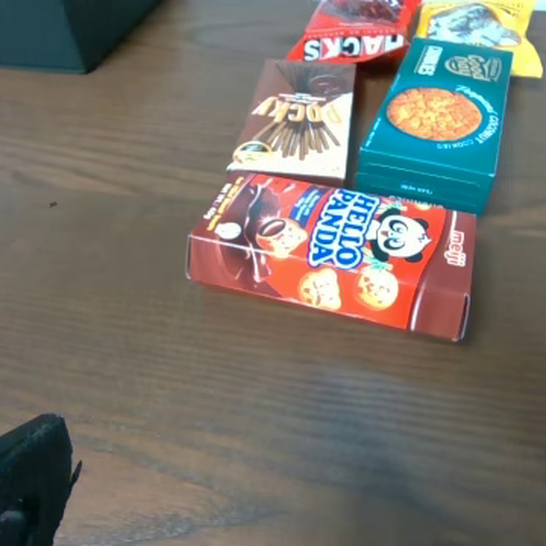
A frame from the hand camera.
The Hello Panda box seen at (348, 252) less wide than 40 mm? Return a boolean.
False
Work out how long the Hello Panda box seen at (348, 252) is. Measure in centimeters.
That's around 14.1 cm.
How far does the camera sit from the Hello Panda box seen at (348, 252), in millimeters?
The Hello Panda box seen at (348, 252) sits about 245 mm away.
